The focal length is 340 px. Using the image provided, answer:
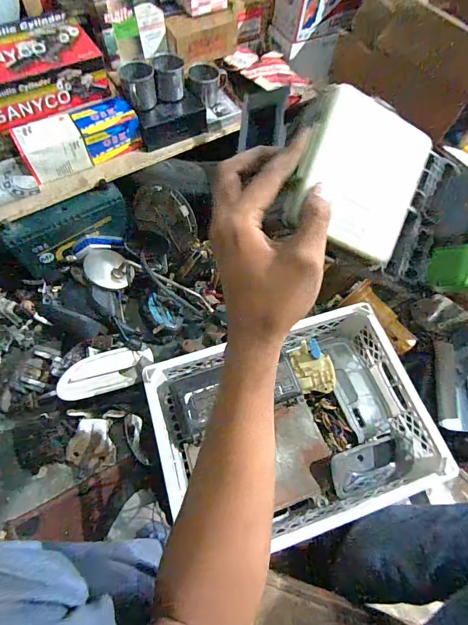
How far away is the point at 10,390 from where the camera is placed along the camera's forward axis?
0.67 meters

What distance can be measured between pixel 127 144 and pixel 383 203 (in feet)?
1.99

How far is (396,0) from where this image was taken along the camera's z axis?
64.1cm

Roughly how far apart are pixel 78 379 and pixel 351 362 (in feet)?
1.74

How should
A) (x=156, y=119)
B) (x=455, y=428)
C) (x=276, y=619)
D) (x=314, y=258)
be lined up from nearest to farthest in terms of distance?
(x=314, y=258) < (x=276, y=619) < (x=455, y=428) < (x=156, y=119)

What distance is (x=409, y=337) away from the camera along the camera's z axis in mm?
734

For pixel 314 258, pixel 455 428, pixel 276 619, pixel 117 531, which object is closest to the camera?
pixel 314 258

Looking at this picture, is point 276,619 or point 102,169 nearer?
point 276,619

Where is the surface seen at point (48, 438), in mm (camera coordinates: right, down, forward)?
(-348, 236, 645)

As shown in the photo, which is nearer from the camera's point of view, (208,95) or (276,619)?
(276,619)

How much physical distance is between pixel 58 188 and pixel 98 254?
14.3cm

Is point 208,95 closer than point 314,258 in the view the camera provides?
No

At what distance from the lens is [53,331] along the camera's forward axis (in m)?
0.69

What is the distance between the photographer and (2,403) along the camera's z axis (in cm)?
68.4

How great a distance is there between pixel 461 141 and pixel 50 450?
1.04m

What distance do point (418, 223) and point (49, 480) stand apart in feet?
2.31

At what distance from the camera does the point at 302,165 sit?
241 mm

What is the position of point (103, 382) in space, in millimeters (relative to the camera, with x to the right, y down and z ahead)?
(-256, 136, 674)

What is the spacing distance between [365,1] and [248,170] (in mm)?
758

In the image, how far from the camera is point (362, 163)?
0.25 metres

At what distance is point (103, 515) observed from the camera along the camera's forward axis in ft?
1.97

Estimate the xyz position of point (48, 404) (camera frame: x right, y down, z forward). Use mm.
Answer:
(-354, 176, 658)

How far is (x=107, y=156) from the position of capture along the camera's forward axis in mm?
688
